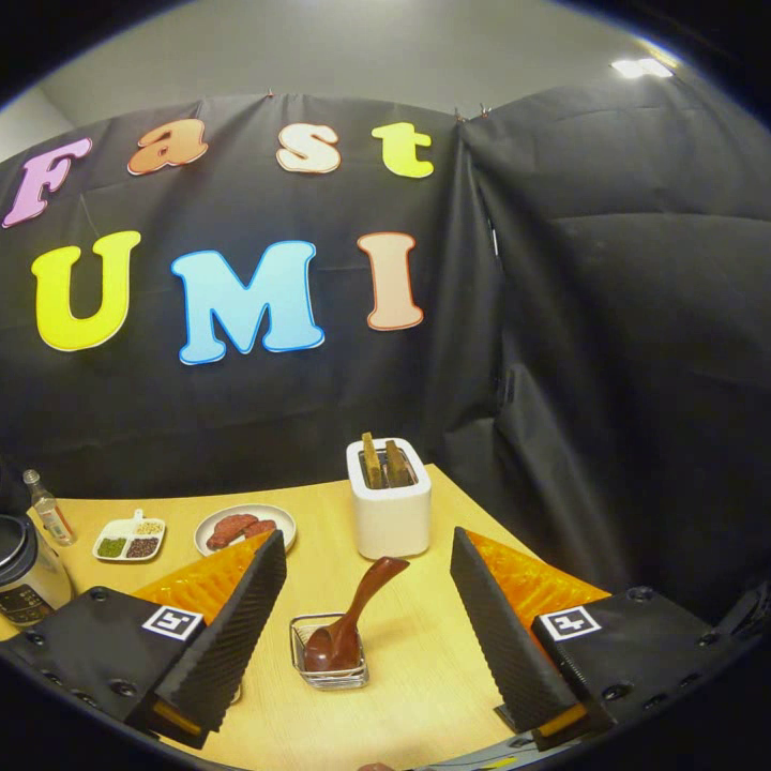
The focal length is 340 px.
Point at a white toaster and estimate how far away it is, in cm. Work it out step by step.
Location: (391, 498)
Edges: (352, 498), (431, 492)
Span in pixels = sqrt((431 - 352)^2 + (498 - 492)^2) = 79 px
True span ≈ 12.1 cm
Distance from the camera = focal length * true span / span in pixels = 340 * 12.1 / 79 = 52.1 cm
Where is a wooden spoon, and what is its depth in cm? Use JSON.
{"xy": [360, 604], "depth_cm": 30.5}
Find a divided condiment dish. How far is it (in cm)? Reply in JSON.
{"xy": [129, 541], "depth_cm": 51.1}
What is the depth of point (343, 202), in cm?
85.9
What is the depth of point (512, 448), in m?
0.972
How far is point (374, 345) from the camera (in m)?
0.940
